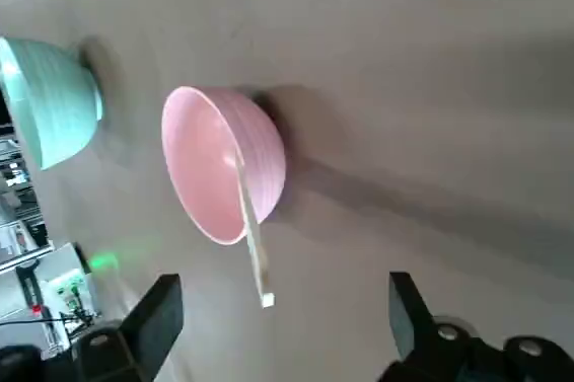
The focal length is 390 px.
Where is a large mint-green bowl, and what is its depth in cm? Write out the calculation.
Location: (52, 93)
Edge pixels: (26, 40), (78, 151)
Size in pixels = sqrt((78 - 26)^2 + (151 - 40)^2) = 123 px
True size: about 16.8 cm
Depth = focal length * true size / size in pixels = 390 * 16.8 / 123 = 53.3 cm
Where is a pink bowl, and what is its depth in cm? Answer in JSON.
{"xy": [210, 124], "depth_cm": 32.6}
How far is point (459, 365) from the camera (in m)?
0.086
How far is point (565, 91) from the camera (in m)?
0.157
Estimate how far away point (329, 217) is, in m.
0.284
